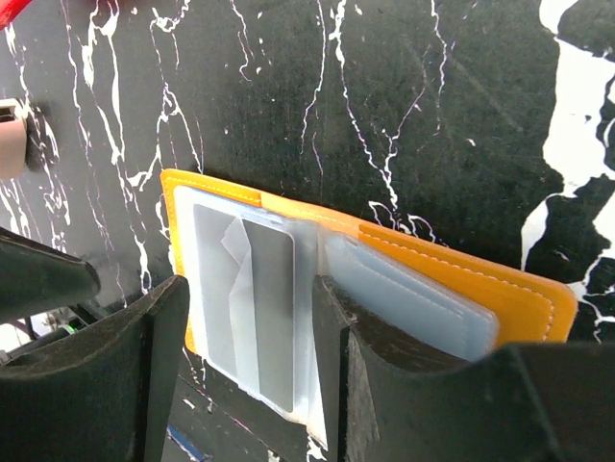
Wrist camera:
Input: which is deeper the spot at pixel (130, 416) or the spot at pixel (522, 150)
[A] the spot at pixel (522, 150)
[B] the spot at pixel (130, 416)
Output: [A]
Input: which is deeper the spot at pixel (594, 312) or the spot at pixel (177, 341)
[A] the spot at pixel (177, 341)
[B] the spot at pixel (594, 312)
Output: [A]
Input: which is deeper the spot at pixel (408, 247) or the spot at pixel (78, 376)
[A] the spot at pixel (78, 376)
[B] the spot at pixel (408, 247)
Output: [B]
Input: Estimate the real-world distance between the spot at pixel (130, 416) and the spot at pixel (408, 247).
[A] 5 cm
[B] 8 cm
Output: [B]
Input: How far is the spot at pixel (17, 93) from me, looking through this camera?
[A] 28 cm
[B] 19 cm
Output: [A]
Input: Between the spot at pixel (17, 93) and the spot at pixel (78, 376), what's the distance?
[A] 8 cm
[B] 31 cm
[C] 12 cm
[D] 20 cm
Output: [B]
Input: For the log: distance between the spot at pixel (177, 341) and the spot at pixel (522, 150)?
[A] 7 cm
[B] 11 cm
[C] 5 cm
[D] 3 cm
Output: [B]
